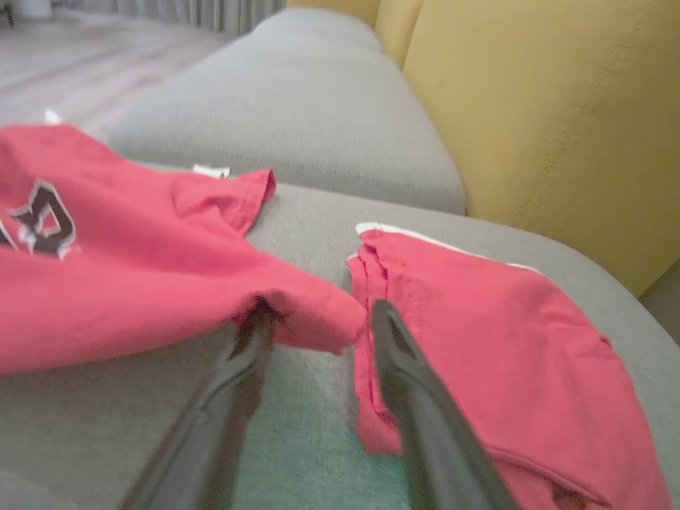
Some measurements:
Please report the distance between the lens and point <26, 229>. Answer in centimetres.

19.1 cm

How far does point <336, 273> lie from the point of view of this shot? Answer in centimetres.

25.0 cm

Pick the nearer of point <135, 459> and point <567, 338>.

point <135, 459>

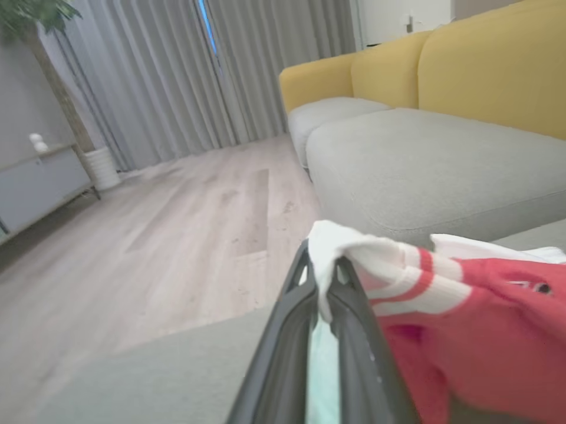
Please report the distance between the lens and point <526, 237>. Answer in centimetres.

31.8 cm

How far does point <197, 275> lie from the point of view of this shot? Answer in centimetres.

112.5 cm

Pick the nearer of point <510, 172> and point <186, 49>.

point <510, 172>

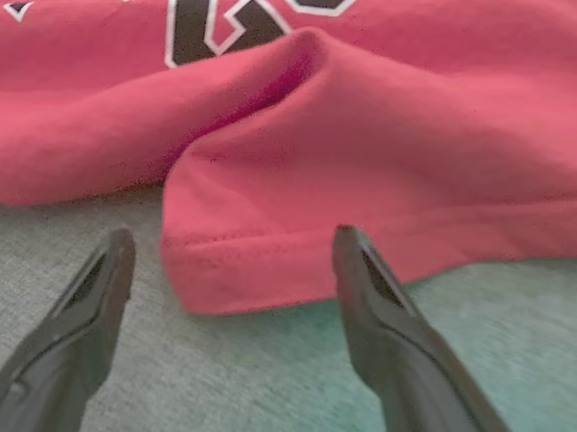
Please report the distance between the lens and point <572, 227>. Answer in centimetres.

14.6 cm

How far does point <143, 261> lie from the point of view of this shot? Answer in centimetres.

14.3 cm

